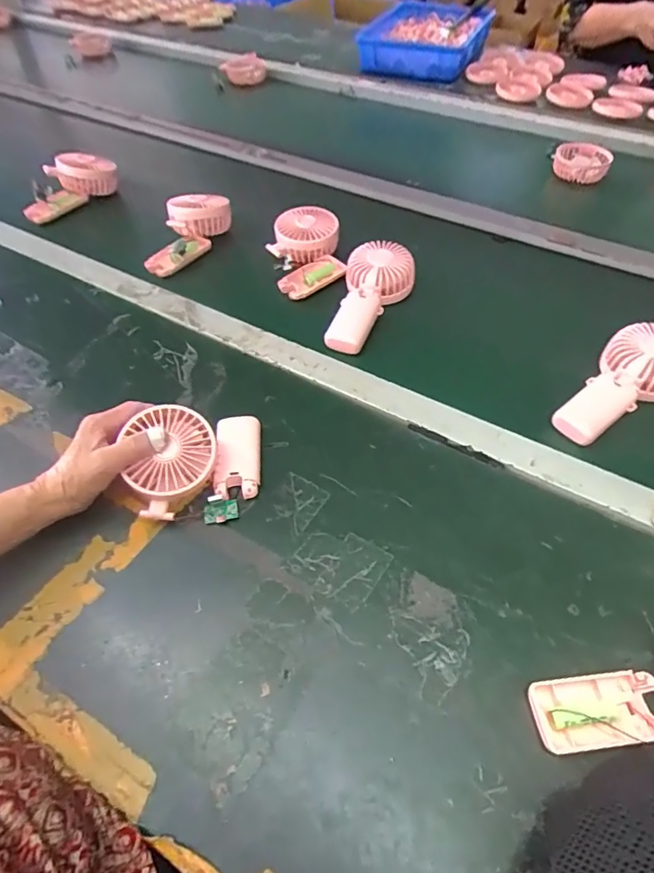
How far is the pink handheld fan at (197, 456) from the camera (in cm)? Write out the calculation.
Edges: (117, 439), (260, 439)
Real span ~ 13.7 cm
Apparent span = 260 - 117 = 143 px
Focal length ~ 500 px
Distance = focal length * real span / apparent span = 500 * 13.7 / 143 = 47.9 cm
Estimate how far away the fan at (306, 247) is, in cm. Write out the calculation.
Edges: (303, 205), (303, 299)
Real span ~ 13.0 cm
Apparent span = 299 - 205 = 94 px
Distance = focal length * real span / apparent span = 500 * 13.0 / 94 = 69.1 cm
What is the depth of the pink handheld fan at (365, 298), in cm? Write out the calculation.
Edges: (389, 241), (354, 355)
Real span ~ 14.9 cm
Apparent span = sqrt((389 - 354)**2 + (355 - 241)**2) = 119 px
Distance = focal length * real span / apparent span = 500 * 14.9 / 119 = 62.6 cm
